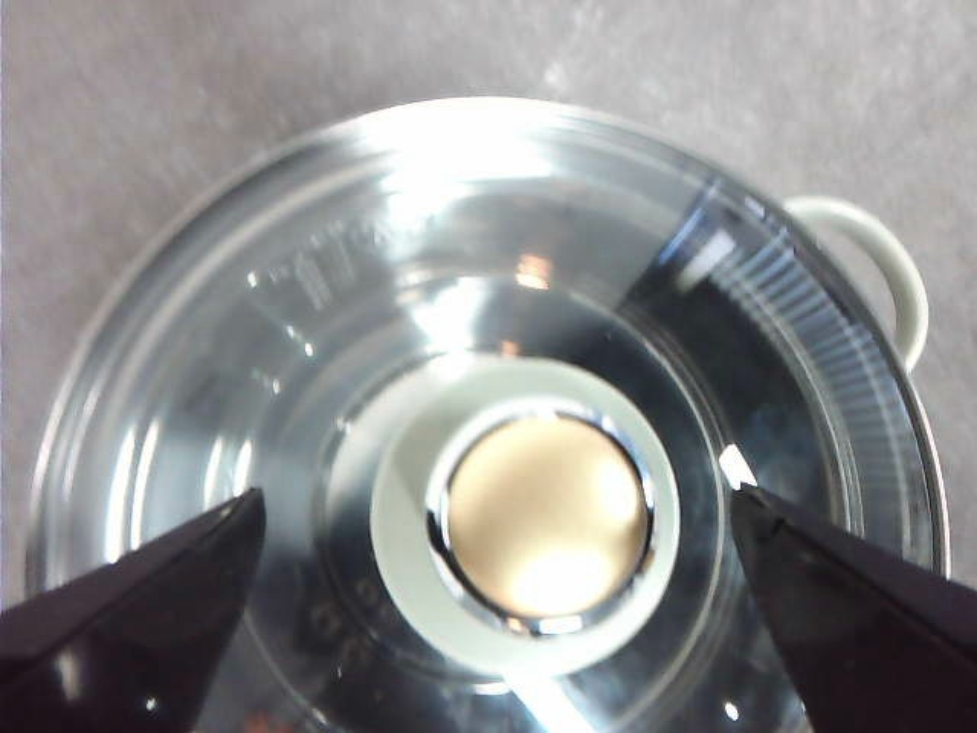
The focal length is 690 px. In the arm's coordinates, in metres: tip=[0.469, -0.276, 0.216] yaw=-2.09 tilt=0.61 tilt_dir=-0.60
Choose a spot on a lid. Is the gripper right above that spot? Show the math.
Lid: at (571, 419)
Where the gripper would land: (498, 508)
Gap right in the image ≈ 0.015 m
Gap up in the image ≈ 0.018 m
Image right, in the arm's axes = (cos(yaw), sin(yaw)) = (cos(-2.09), sin(-2.09)) = (-0.496, -0.868)
Image up, in the arm's axes = (-sin(yaw), cos(yaw)) = (0.868, -0.496)
Move = gap right · image right + gap up · image up = 0.015 · (-0.496, -0.868) + 0.018 · (0.868, -0.496) = (0.008, -0.022) m
New position = tip + move = (0.469, -0.276) + (0.008, -0.022) = (0.477, -0.298) m
Length of the move = √(0.008² + (-0.022)²) = 0.023 m
Lined up (within 0.02 m)? 0.023 ≥ 0.02, so no
